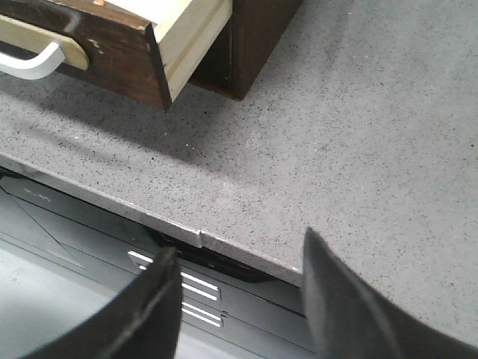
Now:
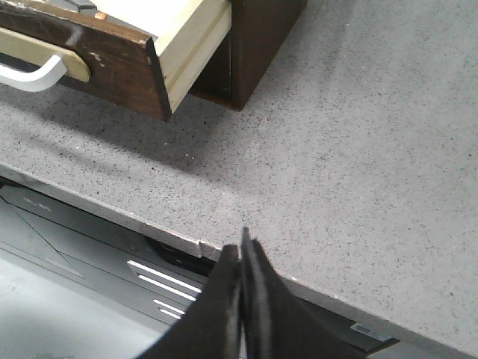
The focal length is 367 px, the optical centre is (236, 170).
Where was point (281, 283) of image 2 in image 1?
on the gripper
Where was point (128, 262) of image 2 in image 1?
[129, 253]
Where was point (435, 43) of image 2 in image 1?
[438, 32]
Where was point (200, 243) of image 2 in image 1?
[201, 233]
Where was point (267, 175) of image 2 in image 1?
[268, 165]
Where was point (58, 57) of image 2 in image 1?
[56, 45]
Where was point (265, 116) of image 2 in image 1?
[266, 106]
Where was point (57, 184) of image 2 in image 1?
[56, 174]
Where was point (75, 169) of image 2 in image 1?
[75, 159]
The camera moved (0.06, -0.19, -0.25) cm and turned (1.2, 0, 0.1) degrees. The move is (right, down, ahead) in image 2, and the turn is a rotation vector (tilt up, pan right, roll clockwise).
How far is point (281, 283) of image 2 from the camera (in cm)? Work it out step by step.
In image 1: it moves with the camera, so can't triangulate
Estimated depth ≈ 8.8 cm
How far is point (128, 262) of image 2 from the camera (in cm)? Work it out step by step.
In image 1: (129, 253)
Lens distortion: small
Without the rotation = (129, 253) rotated by (-1.2, 0, -0.1) degrees = (129, 261)
Parallax in x = 129 − 128 = 1 px, too small to triangulate
Estimated depth ≈ 63.3 cm
